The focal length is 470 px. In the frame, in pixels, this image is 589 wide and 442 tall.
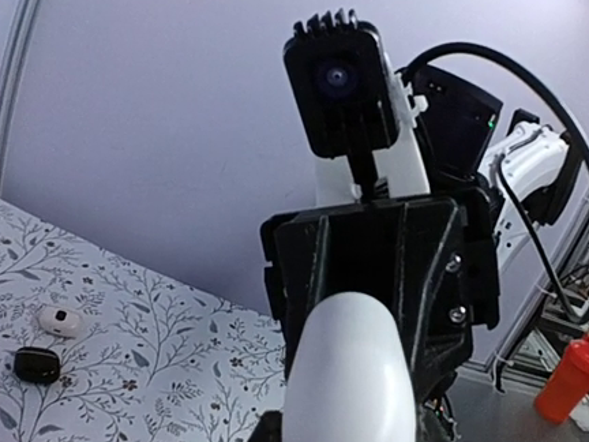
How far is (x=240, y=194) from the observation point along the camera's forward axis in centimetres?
73.9

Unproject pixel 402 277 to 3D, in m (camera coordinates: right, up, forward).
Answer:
(0.034, -0.018, 0.142)

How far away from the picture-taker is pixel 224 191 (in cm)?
73.9

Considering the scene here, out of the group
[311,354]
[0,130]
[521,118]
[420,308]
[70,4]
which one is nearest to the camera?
[311,354]

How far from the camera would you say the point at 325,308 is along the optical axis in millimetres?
99

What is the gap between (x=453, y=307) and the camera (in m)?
0.171

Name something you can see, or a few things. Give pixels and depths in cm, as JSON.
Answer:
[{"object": "case", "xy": [351, 399], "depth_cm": 7.1}]

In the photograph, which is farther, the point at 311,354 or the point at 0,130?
the point at 0,130

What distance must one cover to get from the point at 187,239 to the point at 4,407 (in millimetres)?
430

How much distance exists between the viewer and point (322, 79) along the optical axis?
0.164 metres

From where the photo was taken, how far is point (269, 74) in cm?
67.4

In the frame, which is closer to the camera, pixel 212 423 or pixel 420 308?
pixel 420 308

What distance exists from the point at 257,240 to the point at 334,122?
1.956 ft

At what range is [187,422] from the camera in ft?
1.589

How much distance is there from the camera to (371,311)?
96mm

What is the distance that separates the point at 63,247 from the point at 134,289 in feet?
0.469

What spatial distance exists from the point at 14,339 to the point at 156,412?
7.52 inches

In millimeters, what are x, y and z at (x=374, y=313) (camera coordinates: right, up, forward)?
(17, -20, 96)
